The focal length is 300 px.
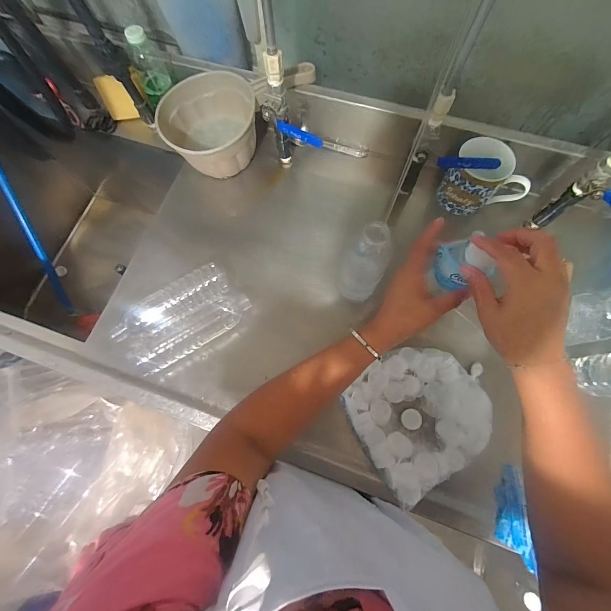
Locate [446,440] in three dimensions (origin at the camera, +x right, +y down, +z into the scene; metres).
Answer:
(0.215, 0.207, 0.462)

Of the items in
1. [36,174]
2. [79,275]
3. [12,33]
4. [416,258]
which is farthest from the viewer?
[79,275]

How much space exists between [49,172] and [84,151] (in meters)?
0.118

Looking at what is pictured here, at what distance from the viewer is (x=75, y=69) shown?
24.71 inches

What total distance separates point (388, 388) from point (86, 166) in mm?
1109

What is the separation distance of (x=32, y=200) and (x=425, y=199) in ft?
3.614

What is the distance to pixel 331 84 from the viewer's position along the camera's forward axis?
23.65 inches

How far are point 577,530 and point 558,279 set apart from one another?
23.8 centimetres

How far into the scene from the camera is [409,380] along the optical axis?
0.479 m

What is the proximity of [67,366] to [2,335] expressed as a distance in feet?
1.236

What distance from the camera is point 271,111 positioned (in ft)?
1.602

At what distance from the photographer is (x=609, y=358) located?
430mm

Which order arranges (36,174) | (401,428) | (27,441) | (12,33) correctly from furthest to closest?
(36,174) > (27,441) > (12,33) > (401,428)

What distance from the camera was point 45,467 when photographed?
32.11 inches

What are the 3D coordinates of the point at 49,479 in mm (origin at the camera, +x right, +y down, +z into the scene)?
(-692, 470, 818)

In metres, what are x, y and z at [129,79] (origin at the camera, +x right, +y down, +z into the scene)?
(-0.333, -0.428, 0.573)

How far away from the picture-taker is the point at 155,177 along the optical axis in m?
1.139

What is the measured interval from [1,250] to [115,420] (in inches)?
24.24

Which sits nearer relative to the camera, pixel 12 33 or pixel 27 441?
pixel 12 33

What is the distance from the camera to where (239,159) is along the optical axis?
58.1 centimetres

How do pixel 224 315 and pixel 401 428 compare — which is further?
pixel 224 315

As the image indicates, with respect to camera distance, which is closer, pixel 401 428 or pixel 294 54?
pixel 401 428

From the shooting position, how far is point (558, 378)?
27.6cm
